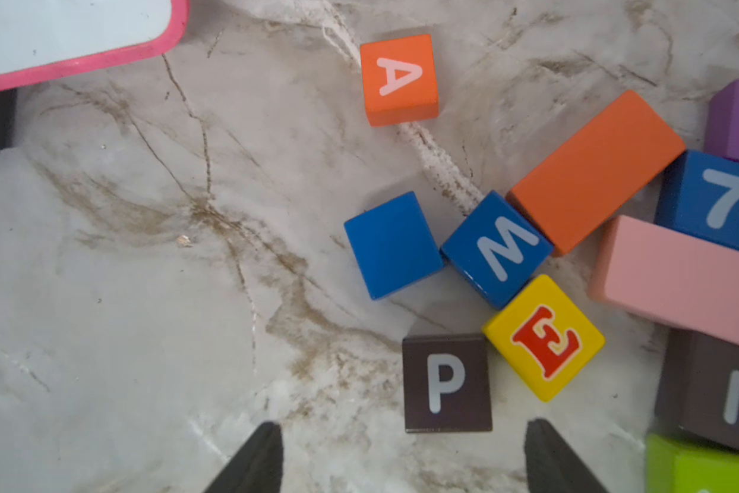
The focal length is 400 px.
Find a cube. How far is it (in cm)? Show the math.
Location: (498, 250)
Edge pixels: (464, 220), (527, 279)
Span in pixels = √((527 − 464)² + (279 − 220)²) = 86 px
Real span ≈ 3.0 cm
Distance from the camera = focal length × real span / span in pixels = 400 × 3.0 / 86 = 14.0 cm
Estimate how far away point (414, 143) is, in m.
0.170
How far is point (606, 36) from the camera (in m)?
0.172
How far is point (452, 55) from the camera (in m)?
0.176
